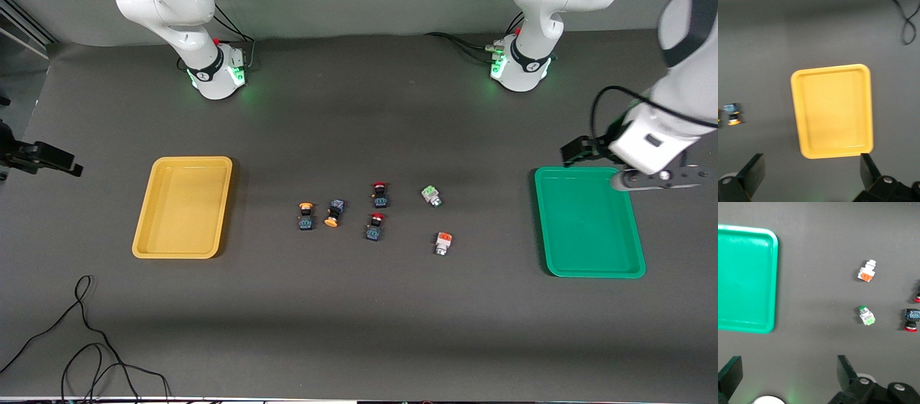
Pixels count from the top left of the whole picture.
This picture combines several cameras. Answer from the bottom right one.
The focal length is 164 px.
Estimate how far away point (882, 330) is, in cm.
57.5
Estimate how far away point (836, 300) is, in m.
0.549
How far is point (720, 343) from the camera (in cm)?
60.5
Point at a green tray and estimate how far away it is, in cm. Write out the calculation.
Pixel: (734, 278)
Edges: (729, 330), (733, 226)
Span in the image = sqrt((733 - 729)^2 + (330 - 226)^2) = 104 px
Actual span: about 33.2 cm
Depth = focal length * actual span / span in the image = 164 * 33.2 / 104 = 52.4 cm
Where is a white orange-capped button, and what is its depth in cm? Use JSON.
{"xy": [866, 272], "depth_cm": 49.4}
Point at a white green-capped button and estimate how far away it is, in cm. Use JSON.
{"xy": [866, 316], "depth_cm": 53.2}
